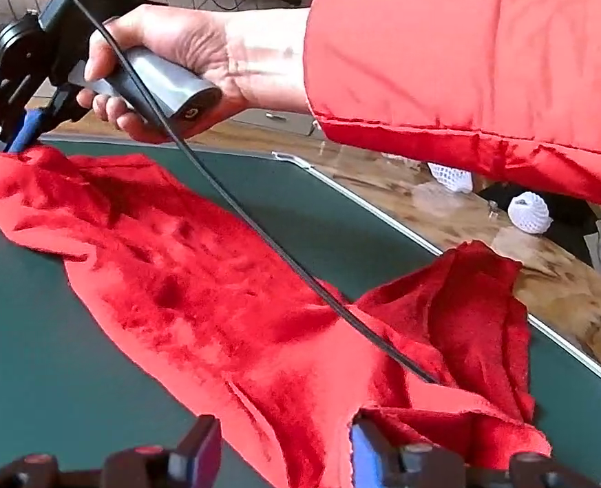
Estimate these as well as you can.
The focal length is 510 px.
Estimate depth: the surface at 480,31. In mm, please. Just the number.
211

Need depth of the surface at 390,109 from the camera. In mm, please. Just the number.
237

The surface at 118,283 is it farther from camera than the surface at 87,121?
No.

